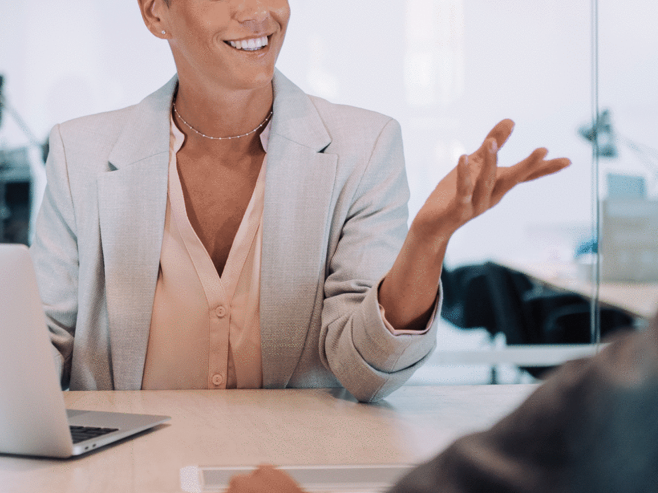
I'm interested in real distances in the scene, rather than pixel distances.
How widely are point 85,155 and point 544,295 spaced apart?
10.9ft

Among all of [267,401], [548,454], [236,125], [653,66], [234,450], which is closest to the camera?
[548,454]

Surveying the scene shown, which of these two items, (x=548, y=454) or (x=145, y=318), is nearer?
(x=548, y=454)

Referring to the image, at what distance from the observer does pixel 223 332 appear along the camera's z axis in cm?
229

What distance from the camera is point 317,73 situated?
4718mm

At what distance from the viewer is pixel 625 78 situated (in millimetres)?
4964

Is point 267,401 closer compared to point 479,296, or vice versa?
point 267,401

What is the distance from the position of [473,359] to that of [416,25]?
1.38 metres

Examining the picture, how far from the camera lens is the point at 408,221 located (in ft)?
7.65

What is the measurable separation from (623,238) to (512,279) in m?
0.49

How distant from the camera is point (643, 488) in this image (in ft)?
2.71

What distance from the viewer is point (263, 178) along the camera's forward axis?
2319 mm

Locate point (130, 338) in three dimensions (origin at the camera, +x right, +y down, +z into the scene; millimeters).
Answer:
(-385, 177, 2236)

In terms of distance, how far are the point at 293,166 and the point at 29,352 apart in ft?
3.15

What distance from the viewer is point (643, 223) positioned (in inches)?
200

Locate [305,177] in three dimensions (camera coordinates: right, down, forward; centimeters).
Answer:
(-5, -14, 226)

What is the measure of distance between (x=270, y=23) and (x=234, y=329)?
0.63 metres

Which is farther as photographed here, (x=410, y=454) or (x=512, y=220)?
(x=512, y=220)

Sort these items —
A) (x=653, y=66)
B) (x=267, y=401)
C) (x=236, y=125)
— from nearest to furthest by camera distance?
(x=267, y=401) < (x=236, y=125) < (x=653, y=66)

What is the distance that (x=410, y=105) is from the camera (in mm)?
4792

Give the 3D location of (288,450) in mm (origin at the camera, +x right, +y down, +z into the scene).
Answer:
(-57, 269, 1572)

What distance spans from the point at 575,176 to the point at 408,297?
3373 mm

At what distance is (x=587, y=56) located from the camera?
16.0 feet
